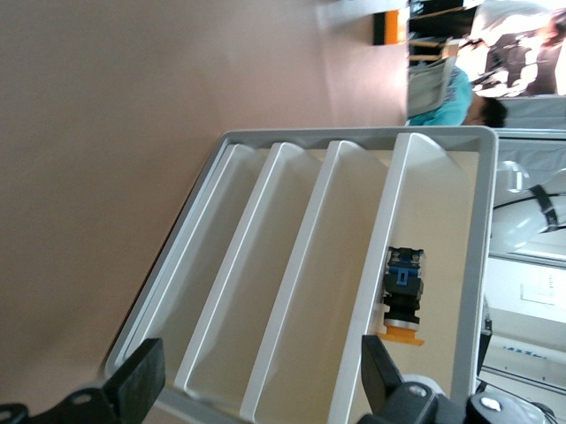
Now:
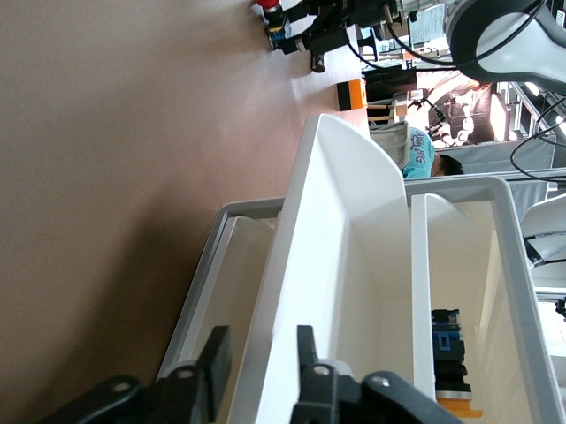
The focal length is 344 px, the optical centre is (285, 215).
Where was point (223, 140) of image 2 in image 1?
[230, 66]
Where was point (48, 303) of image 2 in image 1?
[48, 199]
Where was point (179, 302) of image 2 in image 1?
[174, 217]
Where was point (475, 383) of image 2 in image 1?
[425, 318]
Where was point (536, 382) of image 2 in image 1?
[464, 317]
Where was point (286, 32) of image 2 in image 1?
out of view
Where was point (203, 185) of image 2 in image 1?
[205, 110]
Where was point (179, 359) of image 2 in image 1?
[169, 264]
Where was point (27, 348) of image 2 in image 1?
[32, 234]
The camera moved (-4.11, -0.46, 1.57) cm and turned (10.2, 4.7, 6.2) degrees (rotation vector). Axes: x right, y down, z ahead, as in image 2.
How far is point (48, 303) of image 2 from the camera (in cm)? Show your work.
Match in image 1: (48, 199)
Lens distortion: small
With the camera's turn undone = (48, 199) rotated by (-10.2, -4.7, -6.2) degrees = (3, 291)
Shift in x = 3 - 48 = -45 px
Pixels from centre = 3 - 285 = -282 px
Depth = (focal length × move right - pixels from centre × move ahead) / shift = (344 × (-4.11) - (-282) × 1.57) / (-45) = (-1413.84 - (-442.74)) / (-45) = -971.1 / (-45) = 21.6 cm
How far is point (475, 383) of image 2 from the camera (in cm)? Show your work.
Match in image 1: (425, 318)
Lens distortion: small
With the camera's turn undone = (425, 318) rotated by (-10.2, -4.7, -6.2) degrees = (415, 369)
Shift in x = 415 - 475 = -60 px
Pixels from centre = 415 - 285 = 130 px
Depth = (focal length × move right - pixels from centre × move ahead) / shift = (344 × (-4.11) - 130 × 1.57) / (-60) = (-1413.84 - 204.1) / (-60) = -1617.94 / (-60) = 27.0 cm
